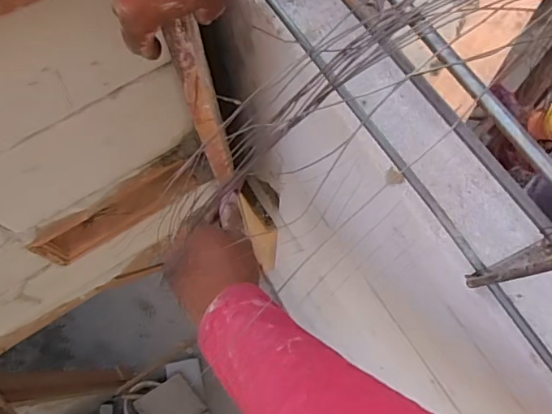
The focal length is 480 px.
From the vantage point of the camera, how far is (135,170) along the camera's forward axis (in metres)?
0.74

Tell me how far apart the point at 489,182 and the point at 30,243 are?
25.93 inches

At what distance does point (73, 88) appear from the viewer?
53.2 cm

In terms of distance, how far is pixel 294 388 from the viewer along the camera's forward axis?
291 millimetres

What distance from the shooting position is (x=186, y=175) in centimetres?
87.4

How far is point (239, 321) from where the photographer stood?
35.0 centimetres

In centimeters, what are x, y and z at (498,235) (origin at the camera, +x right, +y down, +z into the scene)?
(14.9, 1.9, 32.3)

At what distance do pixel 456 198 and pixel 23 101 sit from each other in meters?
0.44

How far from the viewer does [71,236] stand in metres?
0.82

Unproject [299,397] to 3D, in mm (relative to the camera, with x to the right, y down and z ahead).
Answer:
(14, 113, 285)

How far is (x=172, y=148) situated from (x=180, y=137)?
0.02 meters

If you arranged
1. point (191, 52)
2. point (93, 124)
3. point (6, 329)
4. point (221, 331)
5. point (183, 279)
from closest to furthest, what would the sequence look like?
point (191, 52), point (221, 331), point (183, 279), point (93, 124), point (6, 329)

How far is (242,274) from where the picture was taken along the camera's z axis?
1.354 ft

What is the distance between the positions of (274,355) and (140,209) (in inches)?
24.08

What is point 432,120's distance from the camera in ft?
1.13

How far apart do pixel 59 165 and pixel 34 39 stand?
22.0cm

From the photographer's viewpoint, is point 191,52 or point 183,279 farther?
point 183,279

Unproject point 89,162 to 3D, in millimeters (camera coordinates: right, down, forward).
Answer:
(-261, -62, 673)

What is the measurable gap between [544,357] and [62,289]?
937mm

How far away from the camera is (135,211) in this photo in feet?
2.83

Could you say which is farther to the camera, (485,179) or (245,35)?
(245,35)

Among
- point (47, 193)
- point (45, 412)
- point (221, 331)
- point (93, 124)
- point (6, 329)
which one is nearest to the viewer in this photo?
point (221, 331)

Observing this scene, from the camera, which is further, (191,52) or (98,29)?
(98,29)
